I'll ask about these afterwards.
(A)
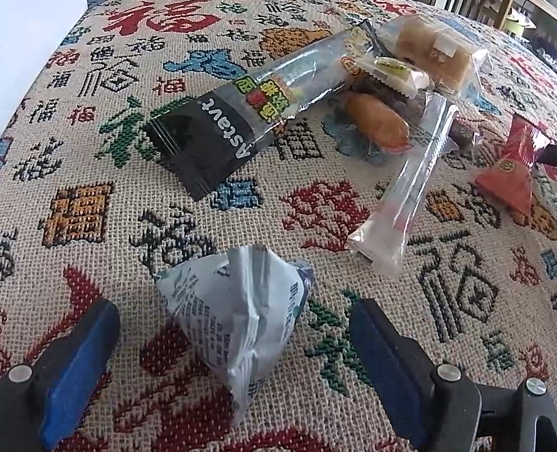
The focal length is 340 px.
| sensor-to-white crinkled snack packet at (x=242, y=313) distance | 0.093 meters. |
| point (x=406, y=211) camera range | 0.149 meters. |
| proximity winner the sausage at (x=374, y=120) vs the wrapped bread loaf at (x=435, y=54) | The sausage. |
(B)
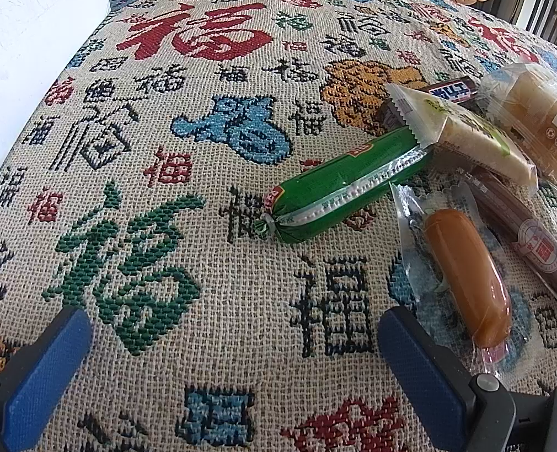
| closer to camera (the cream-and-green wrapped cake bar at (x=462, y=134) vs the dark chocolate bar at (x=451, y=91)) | The cream-and-green wrapped cake bar. |
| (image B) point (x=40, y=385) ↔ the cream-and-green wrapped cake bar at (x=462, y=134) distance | 0.184 meters. |
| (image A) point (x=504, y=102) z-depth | 0.318 meters. |
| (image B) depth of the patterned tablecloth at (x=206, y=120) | 0.170 meters. |
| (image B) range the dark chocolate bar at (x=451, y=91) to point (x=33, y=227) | 0.237 meters. |
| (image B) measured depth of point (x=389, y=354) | 0.104 meters. |
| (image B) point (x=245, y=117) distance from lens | 0.174 meters. |
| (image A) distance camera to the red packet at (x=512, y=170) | 0.187 meters. |
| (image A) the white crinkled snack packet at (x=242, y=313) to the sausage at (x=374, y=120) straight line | 0.139 meters. |
